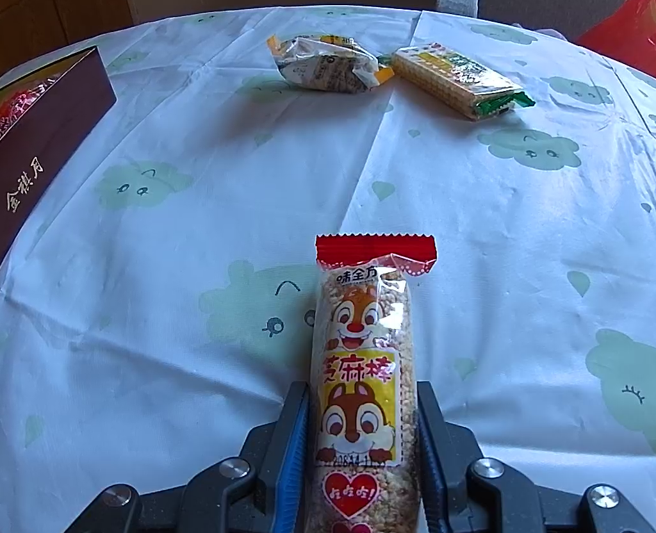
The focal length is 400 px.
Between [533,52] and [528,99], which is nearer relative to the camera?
[528,99]

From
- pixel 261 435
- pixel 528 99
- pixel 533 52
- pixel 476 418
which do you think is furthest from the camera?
pixel 533 52

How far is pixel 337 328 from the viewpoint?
112mm

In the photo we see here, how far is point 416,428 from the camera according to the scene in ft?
0.317

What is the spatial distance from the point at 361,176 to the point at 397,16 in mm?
282

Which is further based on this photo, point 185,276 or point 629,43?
point 629,43

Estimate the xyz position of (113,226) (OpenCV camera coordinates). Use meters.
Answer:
(-0.113, -0.022, 0.184)

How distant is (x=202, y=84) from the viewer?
0.279 metres

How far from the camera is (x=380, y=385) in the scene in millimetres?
99

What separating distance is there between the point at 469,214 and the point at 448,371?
8.0cm

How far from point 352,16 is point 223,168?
0.900ft

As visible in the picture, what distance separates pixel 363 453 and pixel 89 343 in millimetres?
122

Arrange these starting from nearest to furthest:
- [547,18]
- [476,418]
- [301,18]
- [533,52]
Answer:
[476,418] → [533,52] → [301,18] → [547,18]

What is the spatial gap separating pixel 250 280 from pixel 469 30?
13.45 inches

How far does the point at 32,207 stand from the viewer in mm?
199

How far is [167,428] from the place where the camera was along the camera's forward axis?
0.389 ft

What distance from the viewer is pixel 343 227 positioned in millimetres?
172

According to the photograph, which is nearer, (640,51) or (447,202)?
(447,202)

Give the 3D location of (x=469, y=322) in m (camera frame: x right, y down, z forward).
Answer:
(0.052, 0.020, 0.137)

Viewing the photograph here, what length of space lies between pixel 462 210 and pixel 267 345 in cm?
10.7

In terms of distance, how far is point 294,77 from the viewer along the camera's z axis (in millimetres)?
238

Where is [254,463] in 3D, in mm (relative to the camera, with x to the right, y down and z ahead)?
(-17, 44, 80)

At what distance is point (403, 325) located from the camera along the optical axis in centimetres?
11.4
